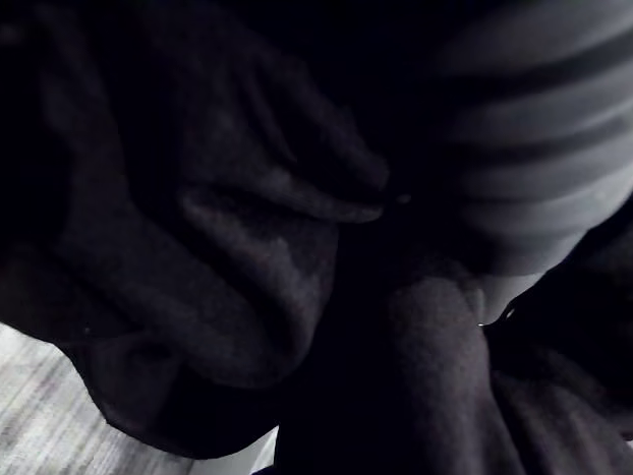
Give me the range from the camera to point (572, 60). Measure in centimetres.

4.1 cm from the camera.

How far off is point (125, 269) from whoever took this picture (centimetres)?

Maybe 6.2 cm.

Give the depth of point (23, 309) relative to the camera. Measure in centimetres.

6.7 cm or so.

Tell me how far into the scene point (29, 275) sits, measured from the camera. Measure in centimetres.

It's roughly 6.5 cm from the lens.

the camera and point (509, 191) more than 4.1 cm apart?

yes

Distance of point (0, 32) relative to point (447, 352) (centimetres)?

Somewhere around 10.1 cm.

